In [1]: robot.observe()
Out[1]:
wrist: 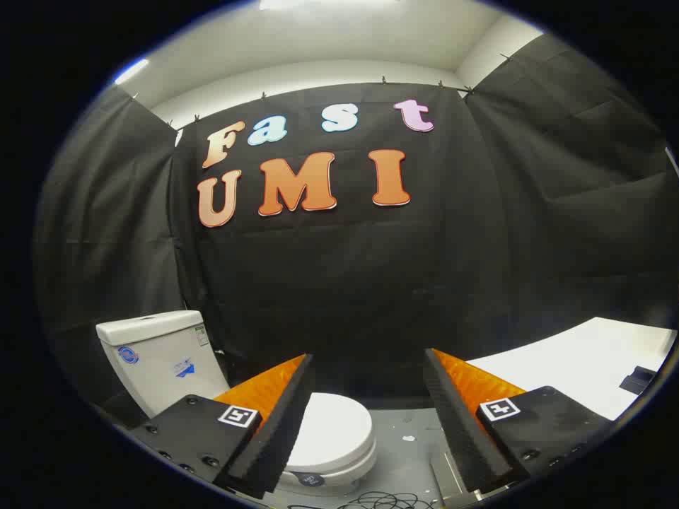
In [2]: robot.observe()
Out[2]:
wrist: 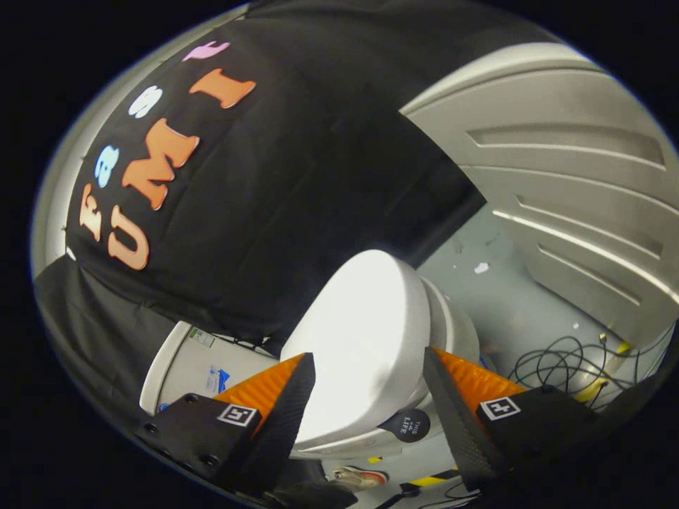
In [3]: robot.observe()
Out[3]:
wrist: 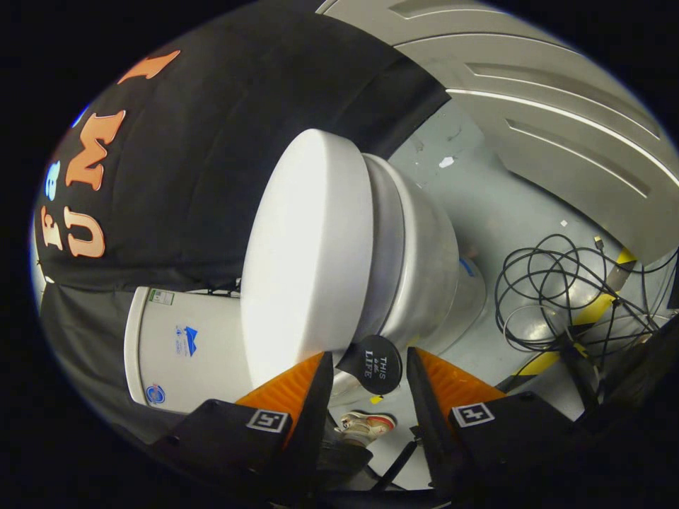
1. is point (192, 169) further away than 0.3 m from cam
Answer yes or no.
yes
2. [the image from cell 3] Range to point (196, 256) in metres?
0.979
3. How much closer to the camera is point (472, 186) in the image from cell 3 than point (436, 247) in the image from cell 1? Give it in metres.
0.533
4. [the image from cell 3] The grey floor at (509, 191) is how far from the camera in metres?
0.376
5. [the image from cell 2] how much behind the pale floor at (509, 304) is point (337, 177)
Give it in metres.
0.396
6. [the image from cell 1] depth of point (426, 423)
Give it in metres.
0.634
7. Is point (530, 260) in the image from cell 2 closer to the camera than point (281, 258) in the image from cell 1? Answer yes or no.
yes
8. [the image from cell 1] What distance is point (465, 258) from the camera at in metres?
0.956
